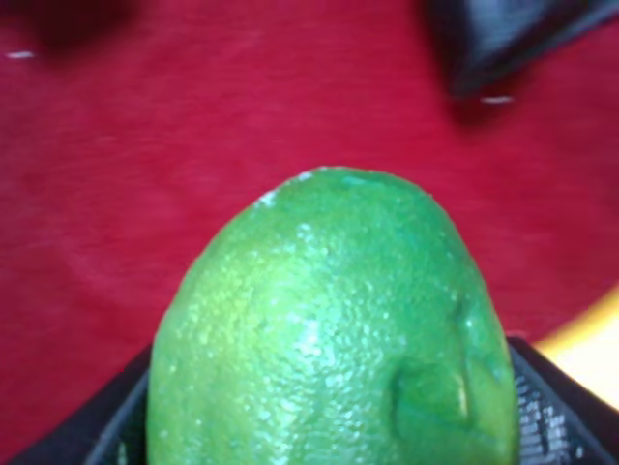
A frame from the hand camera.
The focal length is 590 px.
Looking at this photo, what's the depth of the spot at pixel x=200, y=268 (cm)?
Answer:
9.4 centimeters
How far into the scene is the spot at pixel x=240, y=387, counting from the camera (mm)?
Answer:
80 millimeters
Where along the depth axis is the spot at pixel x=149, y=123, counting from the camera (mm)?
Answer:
224 millimeters
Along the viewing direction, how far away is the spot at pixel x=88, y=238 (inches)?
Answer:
8.9 inches
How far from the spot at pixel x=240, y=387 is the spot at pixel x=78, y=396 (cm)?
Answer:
17.5 centimeters
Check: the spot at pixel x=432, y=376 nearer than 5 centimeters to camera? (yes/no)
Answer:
no
